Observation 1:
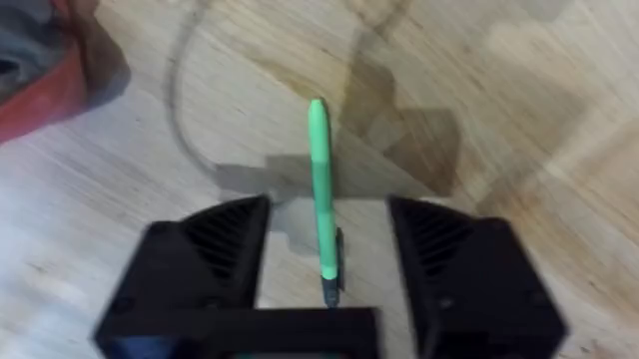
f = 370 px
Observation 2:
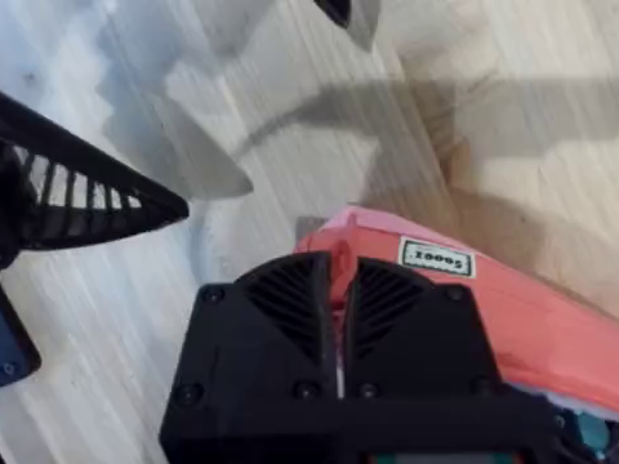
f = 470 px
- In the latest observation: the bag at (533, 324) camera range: 7.6 inches
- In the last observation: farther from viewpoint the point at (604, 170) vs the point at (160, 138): the point at (160, 138)
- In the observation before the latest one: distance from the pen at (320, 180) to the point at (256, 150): 1.5 inches
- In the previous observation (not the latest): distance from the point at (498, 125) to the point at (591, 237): 3.8 inches
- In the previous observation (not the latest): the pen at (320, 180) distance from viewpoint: 7.7 inches
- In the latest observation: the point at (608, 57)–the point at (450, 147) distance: 3.4 inches
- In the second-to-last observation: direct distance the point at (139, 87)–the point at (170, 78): 0.7 inches
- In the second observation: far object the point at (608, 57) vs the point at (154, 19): the point at (154, 19)
